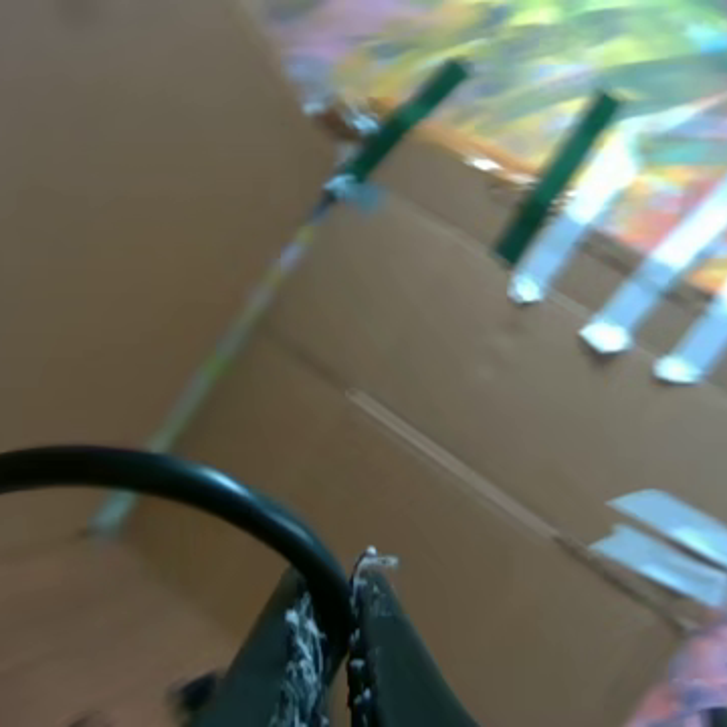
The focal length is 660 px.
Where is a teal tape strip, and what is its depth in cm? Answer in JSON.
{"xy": [602, 108], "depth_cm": 102.7}
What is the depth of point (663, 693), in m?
0.903
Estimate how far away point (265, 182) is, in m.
0.935
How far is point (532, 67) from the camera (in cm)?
106.4
